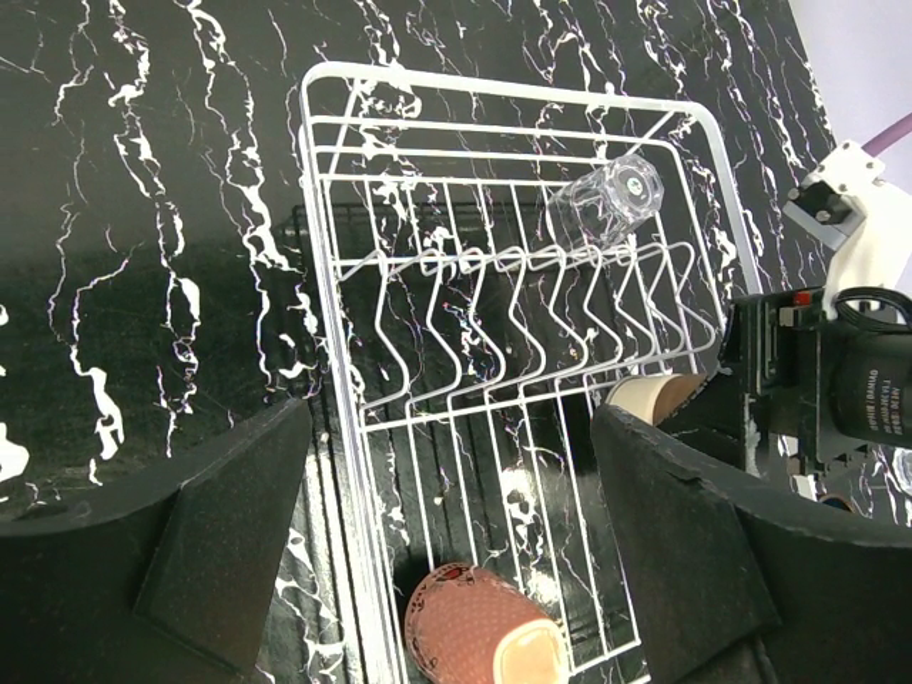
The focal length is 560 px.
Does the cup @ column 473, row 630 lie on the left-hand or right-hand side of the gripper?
right
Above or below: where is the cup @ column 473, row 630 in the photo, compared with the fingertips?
Below.
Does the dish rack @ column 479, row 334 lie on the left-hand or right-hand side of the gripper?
right
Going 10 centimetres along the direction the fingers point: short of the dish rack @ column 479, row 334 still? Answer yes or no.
Yes.
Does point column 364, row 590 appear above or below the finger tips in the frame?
Below.
